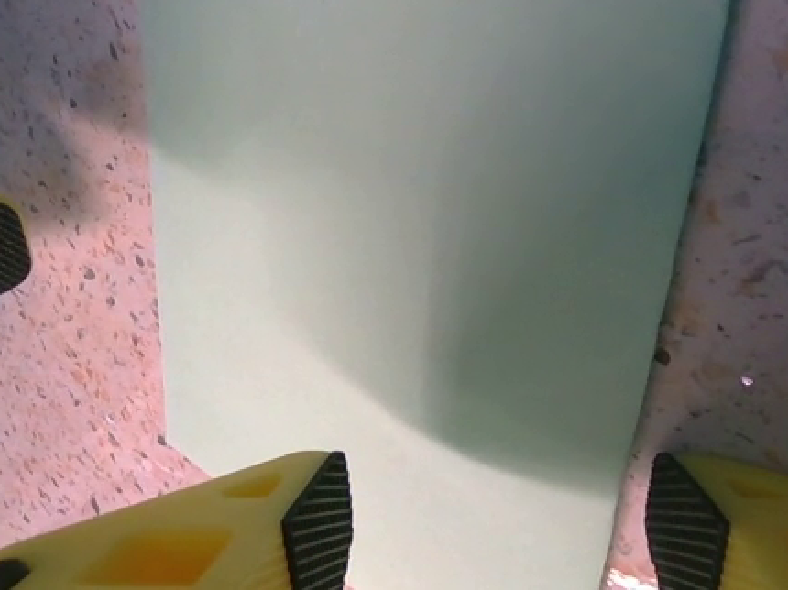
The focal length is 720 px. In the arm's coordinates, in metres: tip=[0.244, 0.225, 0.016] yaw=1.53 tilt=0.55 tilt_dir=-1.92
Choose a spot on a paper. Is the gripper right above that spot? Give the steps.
Paper: pixel (435, 103)
Spot straight below the gripper: (538, 445)
Gap right in the image ≈ -0.015 m
Gap up in the image ≈ 0.047 m
Image right, in the arm's axes = (cos(yaw), sin(yaw)) = (cos(1.53), sin(1.53)) = (0.041, 0.999)
Image up, in the arm's axes = (-sin(yaw), cos(yaw)) = (-0.999, 0.041)
Move = gap right × image right + gap up × image up = -0.015 × (0.041, 0.999) + 0.047 × (-0.999, 0.041) = (-0.048, -0.013) m
New position = tip + move = (0.244, 0.225) + (-0.048, -0.013) = (0.196, 0.212) m
Length of the move = √((-0.048)² + (-0.013)²) = 0.050 m
Lined up (within 0.02 m)? 0.050 ≥ 0.02, so no
